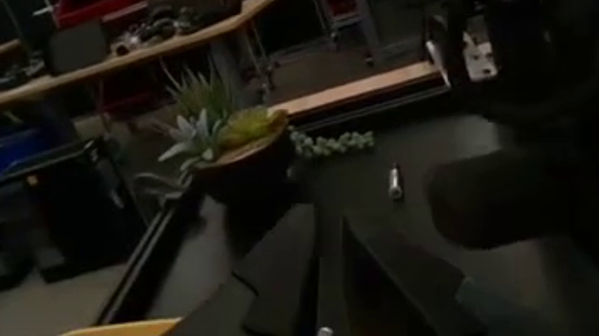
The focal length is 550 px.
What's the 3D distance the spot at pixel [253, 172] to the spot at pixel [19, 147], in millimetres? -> ~2755 millimetres
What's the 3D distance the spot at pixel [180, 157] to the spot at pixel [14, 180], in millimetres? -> ~2093 millimetres
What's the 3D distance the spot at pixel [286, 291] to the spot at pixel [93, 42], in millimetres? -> ~2801 millimetres
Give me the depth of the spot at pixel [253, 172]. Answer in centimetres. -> ~47.5 centimetres
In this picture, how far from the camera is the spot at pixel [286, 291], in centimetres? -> ~7.0 centimetres
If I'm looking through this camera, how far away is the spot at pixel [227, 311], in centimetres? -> ~6.5 centimetres
